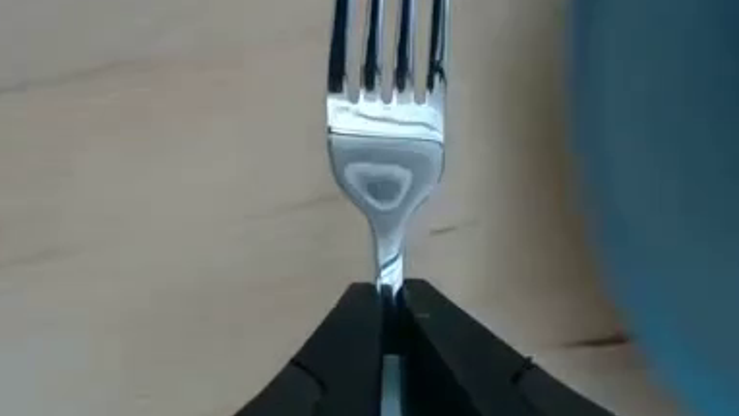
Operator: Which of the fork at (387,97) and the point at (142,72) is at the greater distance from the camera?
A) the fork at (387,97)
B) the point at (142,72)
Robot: B
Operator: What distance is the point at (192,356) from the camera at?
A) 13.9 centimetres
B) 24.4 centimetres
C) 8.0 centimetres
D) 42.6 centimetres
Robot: A
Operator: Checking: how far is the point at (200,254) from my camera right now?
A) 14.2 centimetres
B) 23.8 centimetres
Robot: A
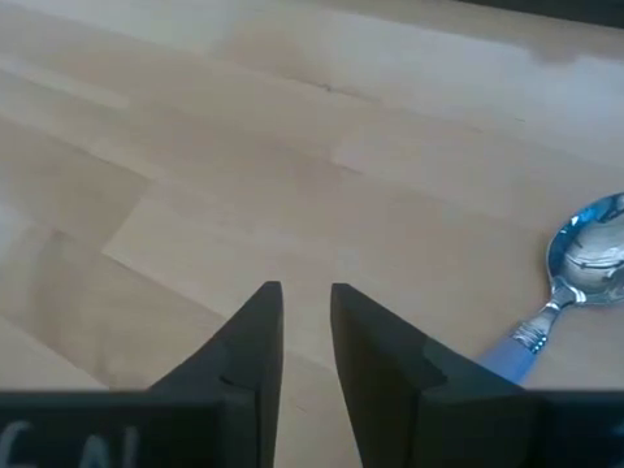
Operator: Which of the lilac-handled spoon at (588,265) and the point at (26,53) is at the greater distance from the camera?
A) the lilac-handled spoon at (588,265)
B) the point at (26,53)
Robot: B
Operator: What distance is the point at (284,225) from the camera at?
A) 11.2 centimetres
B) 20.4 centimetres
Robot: B
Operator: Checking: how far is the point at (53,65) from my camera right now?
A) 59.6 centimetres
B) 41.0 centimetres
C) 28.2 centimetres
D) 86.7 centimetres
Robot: C
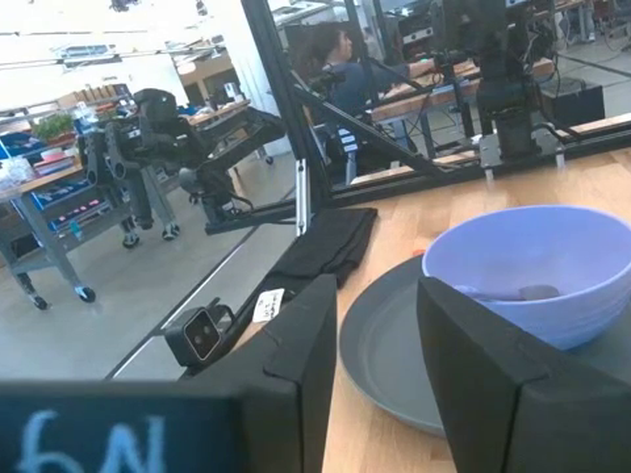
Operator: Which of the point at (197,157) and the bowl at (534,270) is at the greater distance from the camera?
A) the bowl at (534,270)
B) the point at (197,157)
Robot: B
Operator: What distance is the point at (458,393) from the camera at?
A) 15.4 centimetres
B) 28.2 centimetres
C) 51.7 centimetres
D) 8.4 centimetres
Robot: D
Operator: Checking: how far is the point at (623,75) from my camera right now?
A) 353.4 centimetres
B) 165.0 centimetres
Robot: A
